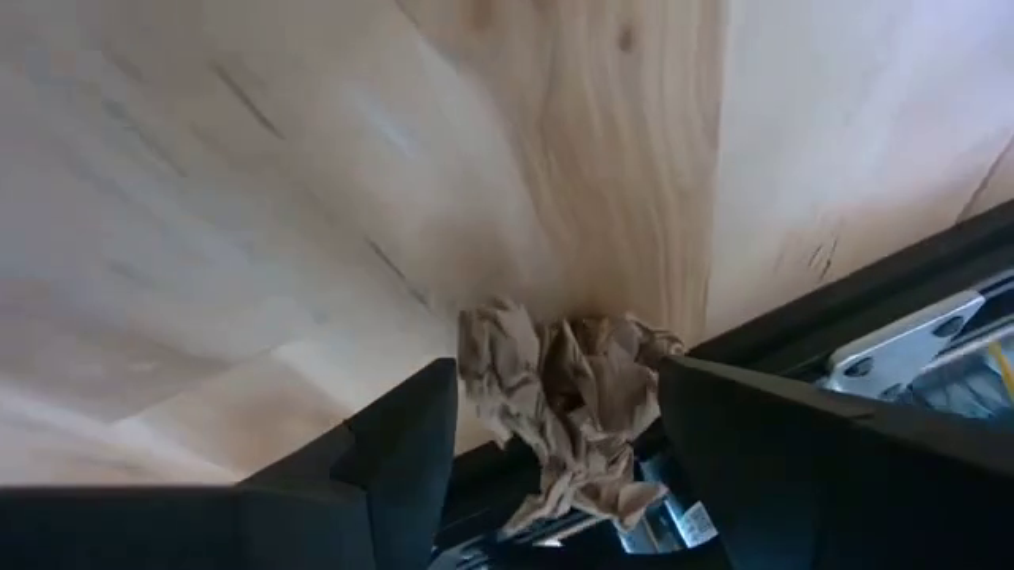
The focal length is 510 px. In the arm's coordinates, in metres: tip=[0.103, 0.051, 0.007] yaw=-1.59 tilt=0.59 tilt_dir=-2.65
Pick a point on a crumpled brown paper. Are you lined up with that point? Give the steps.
Crumpled brown paper: at (553, 395)
Going straight down, the gripper lands at: (552, 361)
Gap right in the picture ~ -0.001 m
Gap up in the picture ~ -0.007 m
Picture right, in the arm's axes = (cos(yaw), sin(yaw)) = (cos(-1.59), sin(-1.59)) = (-0.019, -1.000)
Picture up, in the arm's axes = (-sin(yaw), cos(yaw)) = (1.000, -0.019)
Move = gap right * picture right + gap up * picture up = -0.001 * (-0.019, -1.000) + (-0.007) * (1.000, -0.019) = (-0.007, 0.001) m
Goal = tip + move = (0.103, 0.051) + (-0.007, 0.001) = (0.096, 0.052) m
Length of the move = sqrt((-0.007)**2 + 0.001**2) = 0.007 m
Lined up (within 0.02 m)? 0.007 < 0.02, so yes
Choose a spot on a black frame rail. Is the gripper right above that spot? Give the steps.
Black frame rail: at (888, 301)
Going straight down, the gripper lands at: (552, 361)
Gap right in the picture ~ 0.119 m
Gap up in the picture ~ -0.031 m (as if seen from straight overhead; perspective puts the point's pixel above the landing spot)
Picture right, in the arm's axes = (cos(yaw), sin(yaw)) = (cos(-1.59), sin(-1.59)) = (-0.019, -1.000)
Picture up, in the arm's axes = (-sin(yaw), cos(yaw)) = (1.000, -0.019)
Move = gap right * picture right + gap up * picture up = 0.119 * (-0.019, -1.000) + (-0.031) * (1.000, -0.019) = (-0.033, -0.118) m
Goal = tip + move = (0.103, 0.051) + (-0.033, -0.118) = (0.070, -0.067) m
Length of the move = sqrt((-0.033)**2 + (-0.118)**2) = 0.123 m
Lined up (within 0.02 m)? 0.123 >= 0.02, so no
